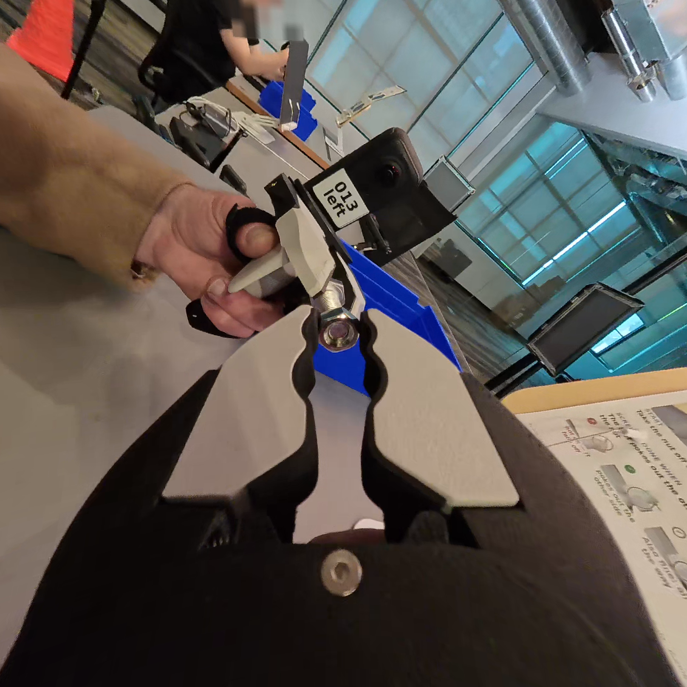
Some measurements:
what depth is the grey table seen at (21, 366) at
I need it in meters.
0.23 m
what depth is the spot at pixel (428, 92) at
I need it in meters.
4.46 m
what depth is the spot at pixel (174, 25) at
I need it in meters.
1.68 m
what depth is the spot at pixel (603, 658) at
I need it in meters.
0.04 m
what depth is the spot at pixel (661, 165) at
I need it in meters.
3.84 m
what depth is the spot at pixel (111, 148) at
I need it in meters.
0.24 m
